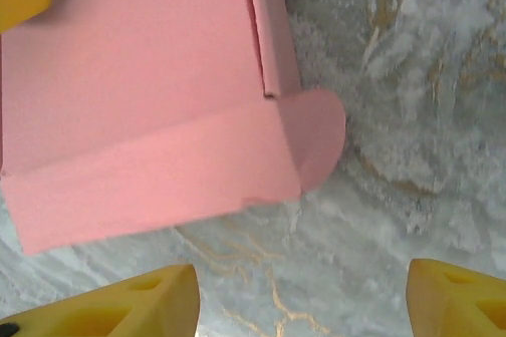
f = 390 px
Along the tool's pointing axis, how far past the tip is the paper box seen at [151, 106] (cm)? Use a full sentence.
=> Moving straight along its axis, the tool tip reaches the level of the paper box seen at [151, 106] after 8.5 cm.
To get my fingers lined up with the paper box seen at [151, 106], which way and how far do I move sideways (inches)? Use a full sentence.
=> The left/right gap between the gripper fingers and the paper box seen at [151, 106] measures 2.5 in left.
